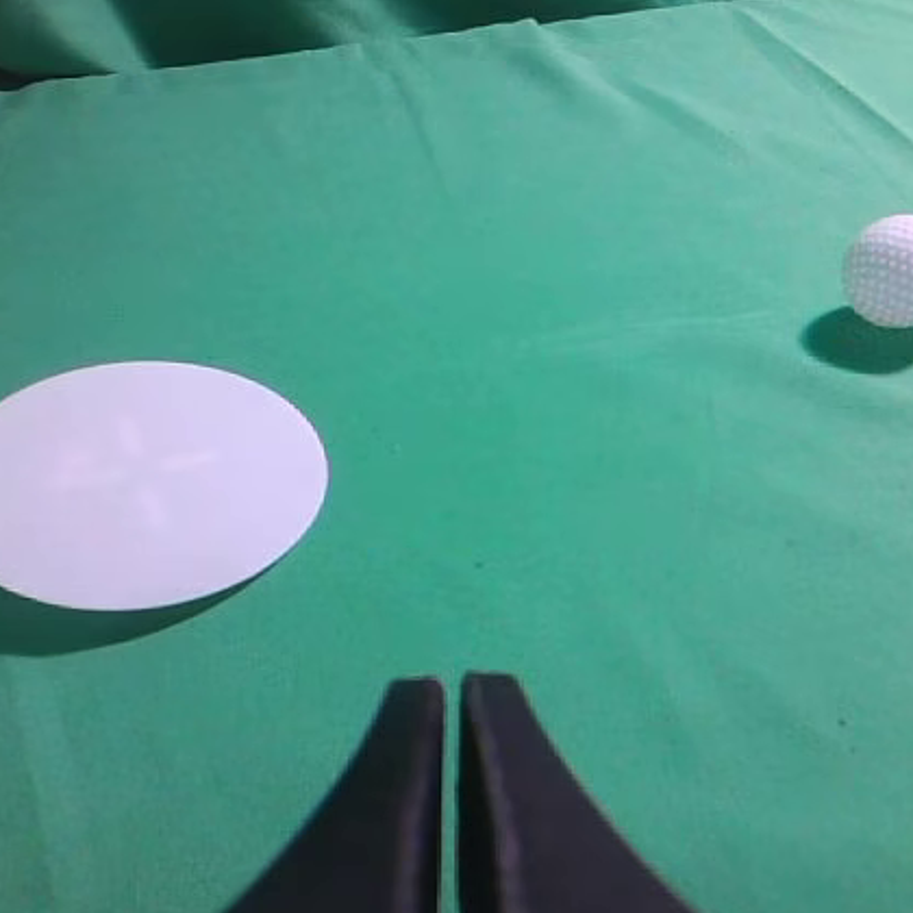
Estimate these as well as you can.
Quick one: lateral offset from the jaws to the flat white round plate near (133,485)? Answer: Left 10.0 cm
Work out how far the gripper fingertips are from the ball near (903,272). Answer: 31.4 cm
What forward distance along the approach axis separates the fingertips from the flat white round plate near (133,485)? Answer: 21.5 cm
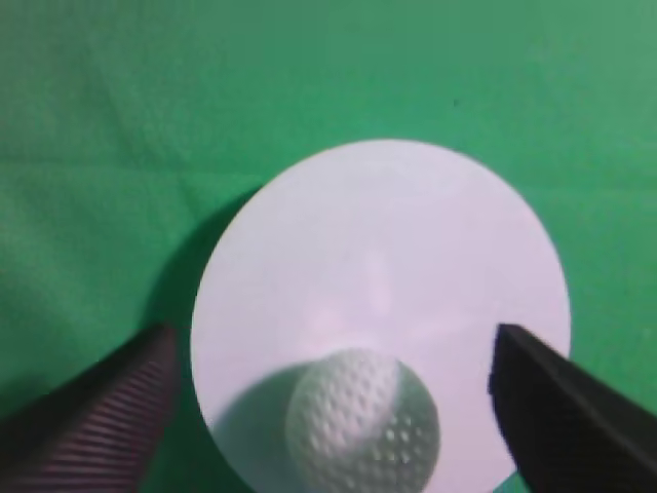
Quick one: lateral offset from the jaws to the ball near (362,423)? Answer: Right 0.6 cm
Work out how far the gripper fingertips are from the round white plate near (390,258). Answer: 5.6 cm
